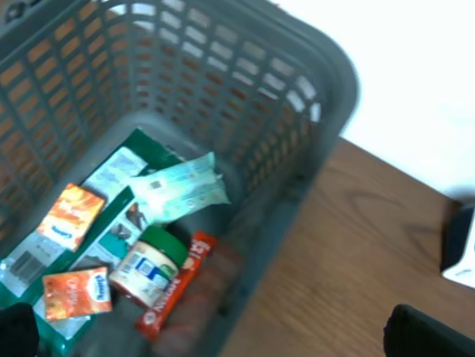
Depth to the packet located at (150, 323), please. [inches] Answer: 17.7 in
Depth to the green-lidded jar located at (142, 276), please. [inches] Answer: 16.5 in
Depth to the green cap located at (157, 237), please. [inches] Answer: 17.4 in
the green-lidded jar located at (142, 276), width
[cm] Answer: 8.6 cm
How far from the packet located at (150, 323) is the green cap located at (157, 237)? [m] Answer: 0.109 m
